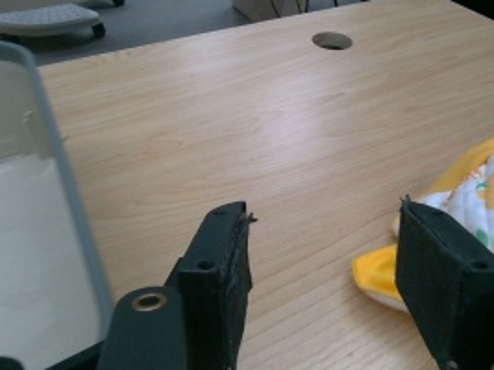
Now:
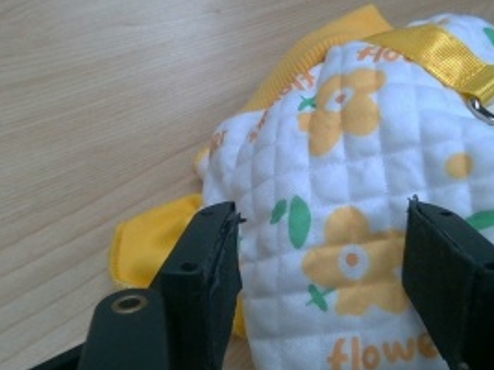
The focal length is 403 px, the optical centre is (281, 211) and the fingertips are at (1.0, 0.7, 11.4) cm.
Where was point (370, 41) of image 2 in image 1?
out of view
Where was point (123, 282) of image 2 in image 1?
[363, 291]
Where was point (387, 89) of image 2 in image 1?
out of view
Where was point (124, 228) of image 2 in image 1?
[357, 261]
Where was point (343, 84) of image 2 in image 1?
out of view
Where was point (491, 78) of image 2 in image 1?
out of view
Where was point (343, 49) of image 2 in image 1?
out of view
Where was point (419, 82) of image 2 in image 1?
out of view
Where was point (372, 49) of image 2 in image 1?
out of view
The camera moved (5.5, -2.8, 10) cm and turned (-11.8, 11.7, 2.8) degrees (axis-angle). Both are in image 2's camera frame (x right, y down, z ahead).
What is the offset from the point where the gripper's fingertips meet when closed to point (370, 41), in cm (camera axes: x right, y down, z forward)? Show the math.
Same point in image 1: out of view, so can't triangulate
Estimated depth ≈ 13.3 cm
Right of the camera = (x - centre x) * depth / focal length = (370 - 281) * 13.3 / 403 = 2.9 cm
Down from the camera = (y - centre y) * depth / focal length = (41 - 211) * 13.3 / 403 = -5.6 cm
Offset = (right, down, depth) - fingertips = (2.9, -5.6, 13.3) - (1.0, 0.7, 11.4) = (1.9, -6.3, 1.9) cm
Is that point where the fingertips would close? no
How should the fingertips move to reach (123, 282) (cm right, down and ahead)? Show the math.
Same point in image 1: (363, 291)
Lens distortion: small
With the camera's turn undone = (363, 291) rotated by (11.8, -11.7, -2.8) degrees = (280, 204)
Parallax in x = 280 - 123 = 157 px
Pixels from centre = 280 - 281 = -1 px
Depth = (focal length * move right - pixels from centre * move ahead) / parallax = (403 * 5.5 - (-1) * 10) / 157 = (2216.5 - (-10)) / 157 = 2226.5 / 157 = 14.2 cm
Right of the camera = (x - centre x) * depth / focal length = (123 - 281) * 14.2 / 403 = -5.6 cm
Down from the camera = (y - centre y) * depth / focal length = (282 - 211) * 14.2 / 403 = 2.5 cm
Offset = (right, down, depth) - fingertips = (-5.6, 2.5, 14.2) - (1.0, 0.7, 11.4) = (-6.6, 1.8, 2.8) cm
Is that point where the fingertips would close? no
